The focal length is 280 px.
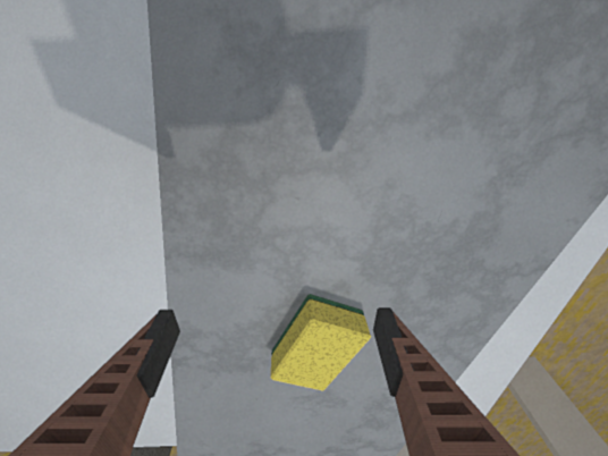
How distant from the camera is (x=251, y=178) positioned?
0.639 ft

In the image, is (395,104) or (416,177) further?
(416,177)

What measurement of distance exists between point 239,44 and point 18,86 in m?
0.131

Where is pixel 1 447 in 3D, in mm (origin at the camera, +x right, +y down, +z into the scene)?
(-406, 294, 379)

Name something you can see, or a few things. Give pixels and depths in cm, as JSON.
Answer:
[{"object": "sponge", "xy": [318, 343], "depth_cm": 24.8}]

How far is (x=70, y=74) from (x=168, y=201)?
90 mm

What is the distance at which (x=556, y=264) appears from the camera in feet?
0.850

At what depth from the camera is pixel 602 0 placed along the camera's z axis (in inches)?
6.03

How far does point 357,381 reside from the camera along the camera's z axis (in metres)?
0.341

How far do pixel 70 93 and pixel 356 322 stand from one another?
263mm

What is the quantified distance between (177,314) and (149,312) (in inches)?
1.00

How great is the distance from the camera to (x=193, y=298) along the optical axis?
0.253 metres

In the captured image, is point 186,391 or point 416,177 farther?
point 186,391

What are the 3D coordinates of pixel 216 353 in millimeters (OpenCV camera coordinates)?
(-92, 130, 297)

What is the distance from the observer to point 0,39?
0.467 feet

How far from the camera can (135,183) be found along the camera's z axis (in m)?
0.191

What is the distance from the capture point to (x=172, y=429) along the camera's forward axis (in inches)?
14.89
